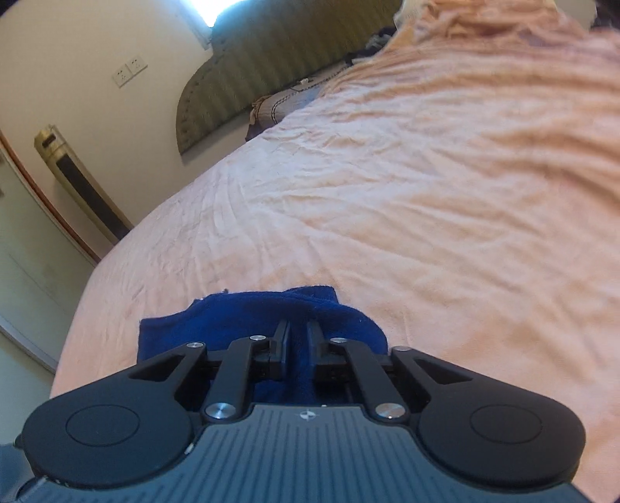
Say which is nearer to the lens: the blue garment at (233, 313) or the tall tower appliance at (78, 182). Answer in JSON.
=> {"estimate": "blue garment"}
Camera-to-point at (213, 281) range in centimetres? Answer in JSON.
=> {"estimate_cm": 26.7}
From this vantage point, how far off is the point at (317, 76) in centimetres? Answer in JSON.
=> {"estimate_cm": 119.9}
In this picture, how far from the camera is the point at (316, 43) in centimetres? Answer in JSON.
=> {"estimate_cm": 120.8}
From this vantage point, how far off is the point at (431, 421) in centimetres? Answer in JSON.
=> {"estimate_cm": 5.2}
